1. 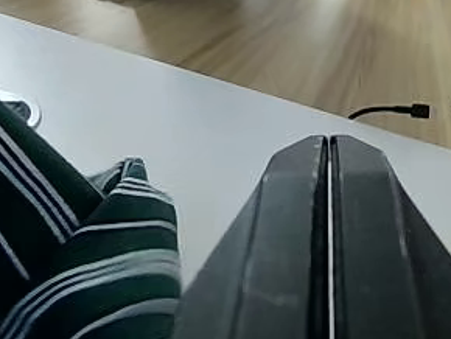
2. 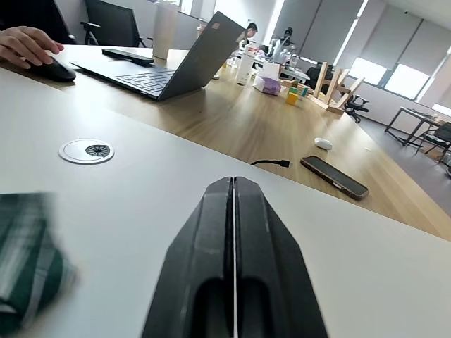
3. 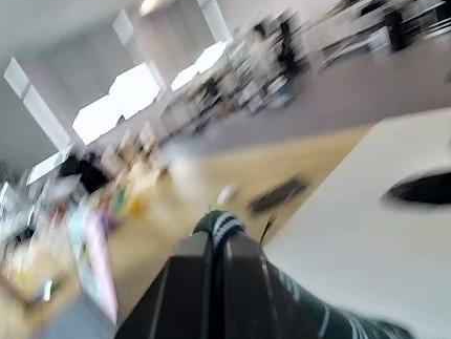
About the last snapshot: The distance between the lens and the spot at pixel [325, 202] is 59.7 centimeters.
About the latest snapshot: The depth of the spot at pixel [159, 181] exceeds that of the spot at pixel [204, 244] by 122.6 centimeters.
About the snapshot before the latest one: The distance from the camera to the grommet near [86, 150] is 28.9 centimeters.
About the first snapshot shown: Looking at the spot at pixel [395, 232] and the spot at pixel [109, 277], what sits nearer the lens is the spot at pixel [395, 232].
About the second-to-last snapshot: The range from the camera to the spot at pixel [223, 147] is 43.8 centimeters.
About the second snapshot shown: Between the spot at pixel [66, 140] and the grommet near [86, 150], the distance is 3.4 centimeters.
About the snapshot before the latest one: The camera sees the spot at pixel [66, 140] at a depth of 29.4 centimeters.
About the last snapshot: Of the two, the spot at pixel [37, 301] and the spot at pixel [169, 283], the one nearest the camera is the spot at pixel [169, 283].
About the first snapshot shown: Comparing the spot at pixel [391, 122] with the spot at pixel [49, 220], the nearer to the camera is the spot at pixel [49, 220].
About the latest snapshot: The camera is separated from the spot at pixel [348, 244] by 47.2 centimeters.
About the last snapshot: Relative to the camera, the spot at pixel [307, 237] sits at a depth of 52.9 centimeters.
